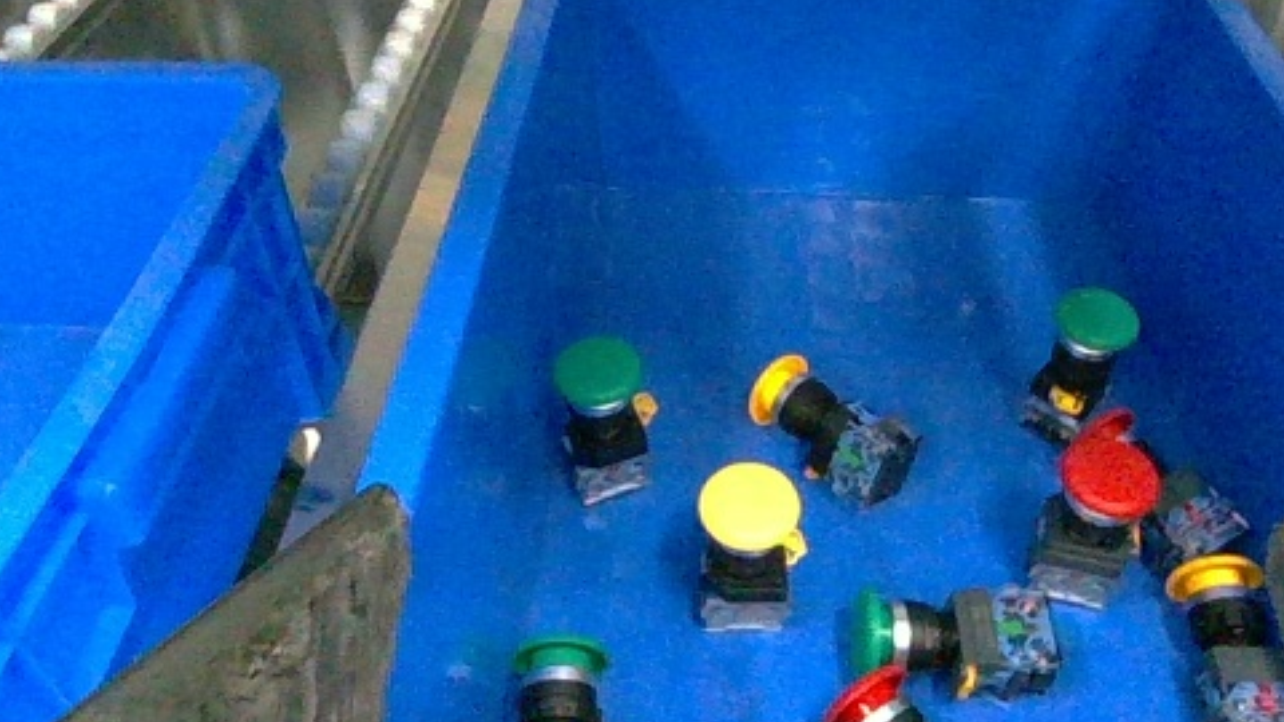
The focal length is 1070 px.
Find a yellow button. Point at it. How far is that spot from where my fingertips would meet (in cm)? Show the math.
Where the fingertips would meet: pixel (822, 514), depth ~ 10.2 cm
Yellow button: pixel (750, 504), depth ~ 43.3 cm
Forward = object depth - fingertip depth = 43.3 - 10.2 = 33.1 cm
Right of the fingertips ~ 0.0 cm
Down from the fingertips ~ 6.5 cm
Total distance = sqrt(forward**2 + right**2 + down**2) = sqrt(33.1**2 + 0.0**2 + 6.5**2) = 33.7 cm
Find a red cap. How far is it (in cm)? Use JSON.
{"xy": [1114, 477], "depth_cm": 43.1}
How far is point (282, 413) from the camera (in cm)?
48.1
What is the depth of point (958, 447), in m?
0.529
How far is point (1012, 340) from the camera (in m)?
0.595
